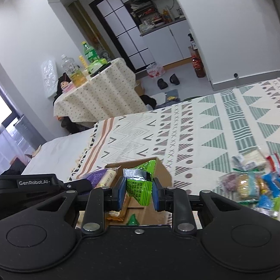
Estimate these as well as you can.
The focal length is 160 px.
Please tell me the depth of the cardboard box near [161, 170] as seen from the camera.

approx. 0.33 m

depth from camera for the surface at [18, 74]

approx. 1.22 m

In this photo, does the surface at [6, 99] lie less than 0.9 m from the point the shot was taken from? Write 1 for yes and 0 for no.

0

Please report the distance between the lens and the surface at [51, 125].

approx. 1.57 m

